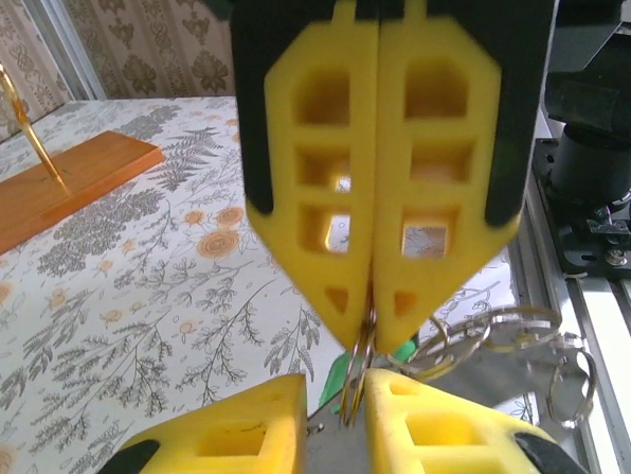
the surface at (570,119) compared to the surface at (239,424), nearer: surface at (239,424)
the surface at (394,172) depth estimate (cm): 7
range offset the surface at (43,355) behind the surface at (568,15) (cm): 22
